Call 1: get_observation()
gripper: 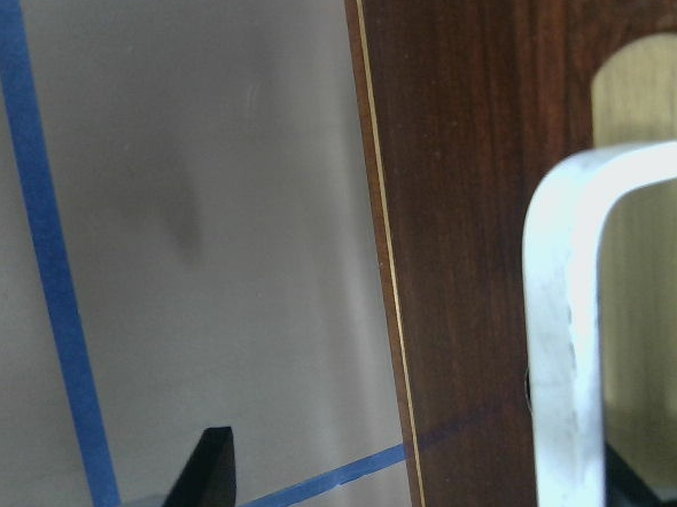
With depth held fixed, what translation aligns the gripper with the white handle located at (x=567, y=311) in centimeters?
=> 3 cm right, then 5 cm up.
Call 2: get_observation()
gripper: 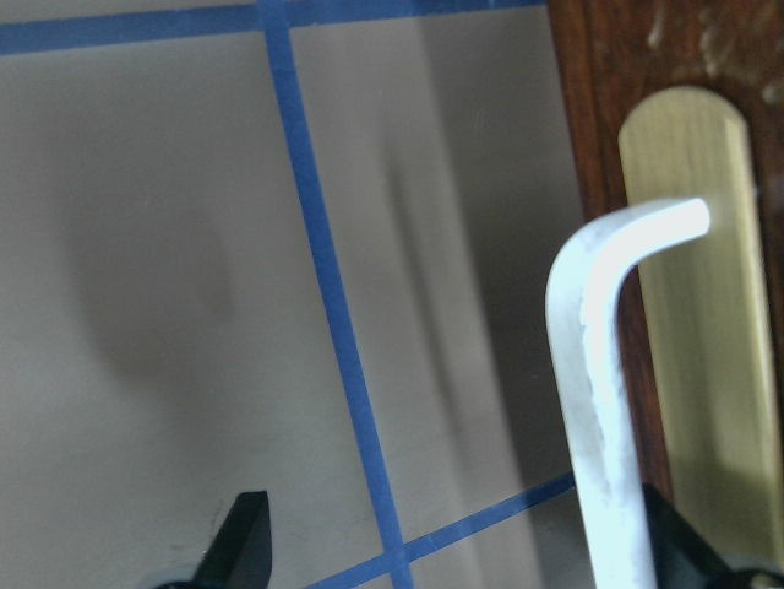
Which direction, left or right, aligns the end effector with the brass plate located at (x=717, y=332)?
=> Right.
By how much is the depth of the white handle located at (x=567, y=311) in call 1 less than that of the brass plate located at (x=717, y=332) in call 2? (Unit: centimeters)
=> 2 cm.
